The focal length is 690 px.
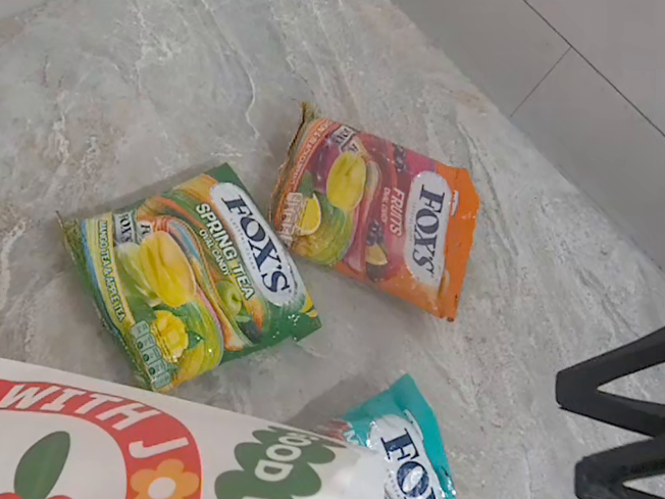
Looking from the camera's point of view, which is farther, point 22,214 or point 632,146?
point 632,146

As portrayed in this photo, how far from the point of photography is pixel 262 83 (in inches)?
23.91

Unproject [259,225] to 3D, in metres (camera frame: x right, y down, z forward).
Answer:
(-0.057, -0.014, 0.492)

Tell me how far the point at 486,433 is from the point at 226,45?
1.213ft

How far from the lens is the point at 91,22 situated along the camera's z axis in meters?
0.561

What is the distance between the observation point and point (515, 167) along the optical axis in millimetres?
682

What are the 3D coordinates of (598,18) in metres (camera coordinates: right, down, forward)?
(0.230, -0.190, 0.708)

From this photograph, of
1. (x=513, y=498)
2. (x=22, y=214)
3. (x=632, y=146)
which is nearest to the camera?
(x=22, y=214)

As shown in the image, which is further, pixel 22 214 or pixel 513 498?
pixel 513 498

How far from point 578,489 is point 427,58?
50.6 cm

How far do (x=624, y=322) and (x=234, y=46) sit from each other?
40.3 cm

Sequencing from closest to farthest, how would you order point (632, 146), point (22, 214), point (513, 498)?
1. point (22, 214)
2. point (513, 498)
3. point (632, 146)

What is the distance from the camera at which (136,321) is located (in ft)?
1.340

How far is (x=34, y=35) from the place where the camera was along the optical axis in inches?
20.86

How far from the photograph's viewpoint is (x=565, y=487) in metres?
0.525

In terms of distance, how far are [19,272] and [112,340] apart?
76 mm

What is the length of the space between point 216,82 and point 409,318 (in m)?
0.244

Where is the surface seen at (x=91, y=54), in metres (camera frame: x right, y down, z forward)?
(-0.199, -0.146, 0.545)

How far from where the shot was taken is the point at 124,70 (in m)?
0.551

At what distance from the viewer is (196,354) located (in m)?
0.419

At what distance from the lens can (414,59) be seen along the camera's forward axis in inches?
27.72

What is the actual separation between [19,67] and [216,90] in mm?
160
